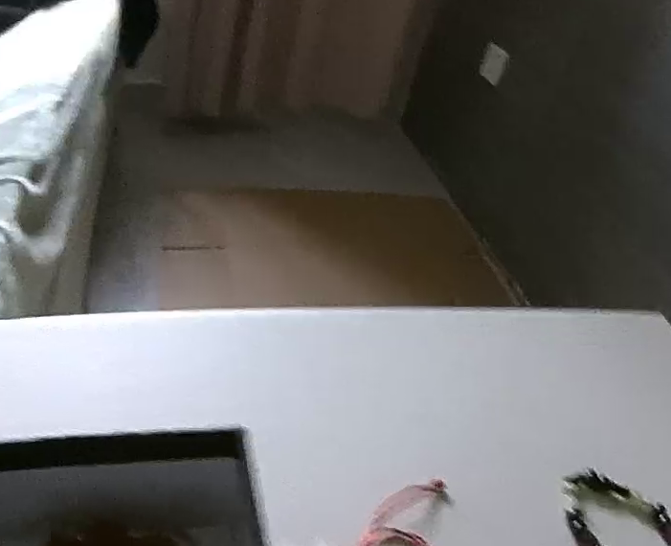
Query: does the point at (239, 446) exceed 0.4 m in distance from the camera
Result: No
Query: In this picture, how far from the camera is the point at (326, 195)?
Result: 1.35 m
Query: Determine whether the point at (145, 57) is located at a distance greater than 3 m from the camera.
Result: No
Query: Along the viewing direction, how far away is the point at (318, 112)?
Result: 1.65 m
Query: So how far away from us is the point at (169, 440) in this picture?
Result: 0.17 m
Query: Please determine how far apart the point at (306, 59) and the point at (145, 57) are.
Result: 0.42 m
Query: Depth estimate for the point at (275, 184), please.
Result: 1.35 m
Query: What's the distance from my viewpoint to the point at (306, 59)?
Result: 1.51 m
